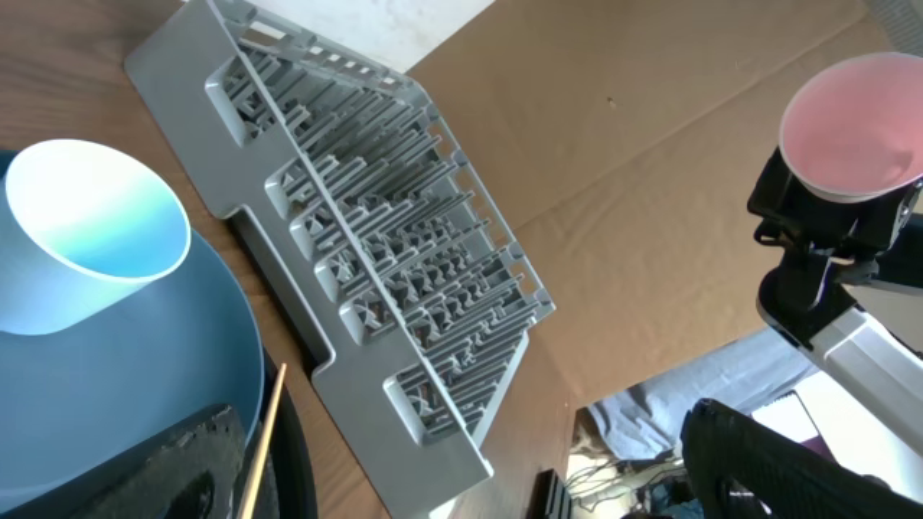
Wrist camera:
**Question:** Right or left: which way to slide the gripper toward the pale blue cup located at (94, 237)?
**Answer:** From the hand's current position, the pale blue cup located at (94, 237) is to the left.

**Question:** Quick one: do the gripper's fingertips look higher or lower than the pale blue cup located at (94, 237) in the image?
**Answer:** The gripper's fingertips are lower in the image.

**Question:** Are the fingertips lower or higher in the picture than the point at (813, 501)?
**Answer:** The fingertips are higher in the picture.

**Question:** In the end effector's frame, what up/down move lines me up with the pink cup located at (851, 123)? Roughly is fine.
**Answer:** In the gripper frame, the vertical correction needed to align with the pink cup located at (851, 123) is 28 mm up.

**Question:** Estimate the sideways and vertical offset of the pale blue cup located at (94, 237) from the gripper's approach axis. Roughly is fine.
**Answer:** The alignment correction needed for the pale blue cup located at (94, 237) in gripper coordinates is 206 mm to the left and 30 mm down.

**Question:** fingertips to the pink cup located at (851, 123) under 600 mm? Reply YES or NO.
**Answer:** YES

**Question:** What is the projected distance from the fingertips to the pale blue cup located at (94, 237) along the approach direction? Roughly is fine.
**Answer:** Along where the gripper points, the separation between its tips and the pale blue cup located at (94, 237) is 166 mm.

